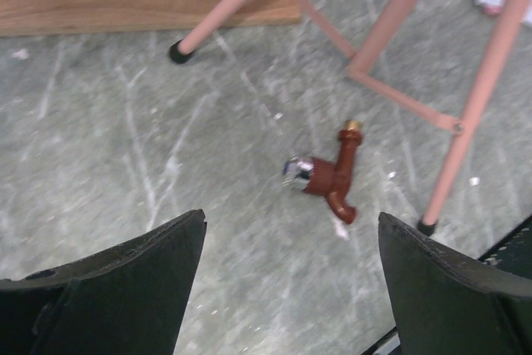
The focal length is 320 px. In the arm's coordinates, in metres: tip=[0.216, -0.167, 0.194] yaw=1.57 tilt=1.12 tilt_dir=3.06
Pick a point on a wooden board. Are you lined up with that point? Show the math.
Wooden board: pixel (19, 18)
Spot straight below the gripper: (264, 237)
Offset right in the image ≈ -0.246 m
Offset up in the image ≈ 0.203 m
Image right, in the arm's axes = (cos(yaw), sin(yaw)) = (cos(1.57), sin(1.57)) = (0.001, 1.000)
Image up, in the arm's axes = (-sin(yaw), cos(yaw)) = (-1.000, 0.001)
Move = offset right × image right + offset up × image up = -0.246 × (0.001, 1.000) + 0.203 × (-1.000, 0.001) = (-0.203, -0.246) m
New position = tip + move = (0.216, -0.167) + (-0.203, -0.246) = (0.013, -0.413) m
Length of the move = √((-0.203)² + (-0.246)²) = 0.319 m
Lined up (within 0.02 m)? 0.319 ≥ 0.02, so no
